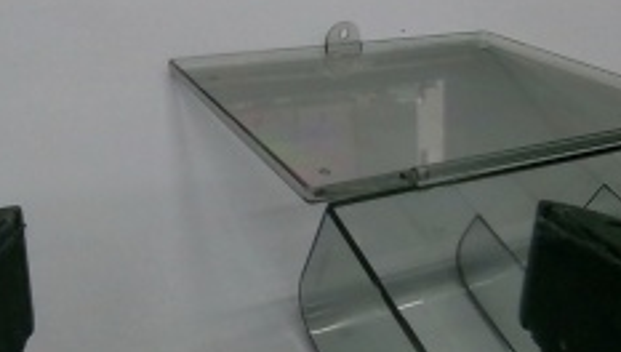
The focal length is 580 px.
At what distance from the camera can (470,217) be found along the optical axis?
0.196 m

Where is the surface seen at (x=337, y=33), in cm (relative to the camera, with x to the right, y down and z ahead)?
(1.2, -7.3, 30.8)

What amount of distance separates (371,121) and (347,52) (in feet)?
0.174

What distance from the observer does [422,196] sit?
17.4cm

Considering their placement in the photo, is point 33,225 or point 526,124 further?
point 526,124

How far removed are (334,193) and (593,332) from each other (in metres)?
0.087

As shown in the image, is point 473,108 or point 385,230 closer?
point 385,230

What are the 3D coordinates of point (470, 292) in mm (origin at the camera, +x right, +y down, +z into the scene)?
(52, 39, 203)

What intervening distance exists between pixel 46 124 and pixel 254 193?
0.274 feet

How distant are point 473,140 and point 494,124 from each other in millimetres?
21

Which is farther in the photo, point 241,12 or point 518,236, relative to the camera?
point 241,12

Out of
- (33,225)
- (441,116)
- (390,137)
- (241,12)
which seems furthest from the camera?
(241,12)

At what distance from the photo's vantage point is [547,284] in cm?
8.6

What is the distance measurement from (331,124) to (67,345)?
0.144 meters

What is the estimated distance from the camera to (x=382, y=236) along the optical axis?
0.182 metres

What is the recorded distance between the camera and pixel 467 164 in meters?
0.182

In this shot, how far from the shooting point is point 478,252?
0.688ft

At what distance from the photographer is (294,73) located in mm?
272

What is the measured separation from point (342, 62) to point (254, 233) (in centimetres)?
12.2

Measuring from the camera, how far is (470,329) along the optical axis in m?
0.192

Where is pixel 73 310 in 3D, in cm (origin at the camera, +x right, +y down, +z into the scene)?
(-6.9, 3.9, 15.8)

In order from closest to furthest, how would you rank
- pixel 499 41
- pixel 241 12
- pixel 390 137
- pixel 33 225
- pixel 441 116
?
1. pixel 33 225
2. pixel 390 137
3. pixel 441 116
4. pixel 241 12
5. pixel 499 41

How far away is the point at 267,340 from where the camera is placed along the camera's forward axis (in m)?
0.169
